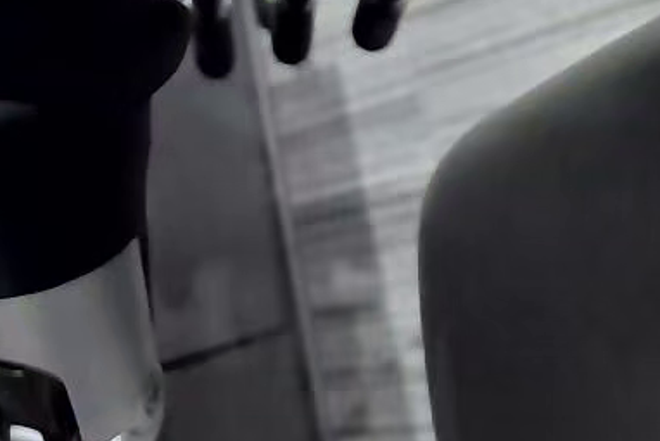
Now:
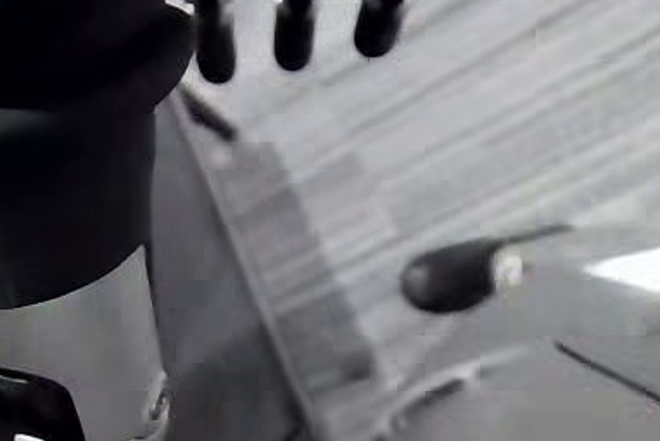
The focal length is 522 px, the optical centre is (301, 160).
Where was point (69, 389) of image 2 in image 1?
on the gripper
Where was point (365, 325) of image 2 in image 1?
[386, 262]
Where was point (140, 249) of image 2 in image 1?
on the gripper
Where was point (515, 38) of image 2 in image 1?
[619, 6]
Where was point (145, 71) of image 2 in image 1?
on the gripper
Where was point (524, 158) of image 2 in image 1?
hidden
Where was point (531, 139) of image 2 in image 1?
hidden
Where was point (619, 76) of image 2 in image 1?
out of view
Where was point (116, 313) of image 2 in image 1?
on the gripper
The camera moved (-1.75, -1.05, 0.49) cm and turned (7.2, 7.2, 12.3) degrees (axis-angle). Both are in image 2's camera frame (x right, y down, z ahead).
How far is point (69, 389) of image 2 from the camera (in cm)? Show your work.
Match in image 1: it moves with the camera, so can't triangulate
Estimated depth ≈ 6.8 cm
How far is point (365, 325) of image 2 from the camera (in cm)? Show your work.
Match in image 1: (386, 262)
Lens distortion: small
Corrected for the turn = (386, 262) rotated by (-7.2, -7.2, -12.3) degrees = (349, 316)
Shift in x = 349 - 365 = -16 px
Pixels from centre = 349 - 301 = 48 px
Depth = (focal length * move right - pixels from centre * move ahead) / shift = (522 * (-1.75) - 48 * 0.49) / (-16) = (-913.5 - 23.52) / (-16) = -937.02 / (-16) = 58.6 cm
